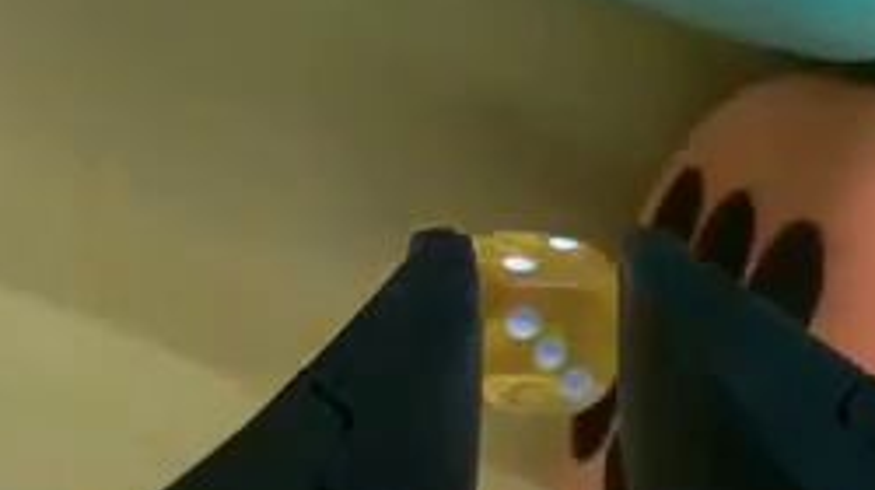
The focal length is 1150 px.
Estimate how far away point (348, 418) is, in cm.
6.9
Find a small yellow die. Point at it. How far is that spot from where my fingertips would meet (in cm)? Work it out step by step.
Where the fingertips would meet: pixel (570, 298), depth ~ 10.9 cm
Small yellow die: pixel (547, 278), depth ~ 10.6 cm
Ahead = object depth - fingertip depth = 10.6 - 10.9 = -0.3 cm
Right of the fingertips ~ -0.2 cm
Down from the fingertips ~ -0.2 cm
Total distance = sqrt(ahead**2 + right**2 + down**2) = sqrt((-0.3)**2 + (-0.2)**2 + (-0.2)**2) = 0.4 cm
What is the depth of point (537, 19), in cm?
18.3
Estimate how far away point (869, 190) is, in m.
0.12
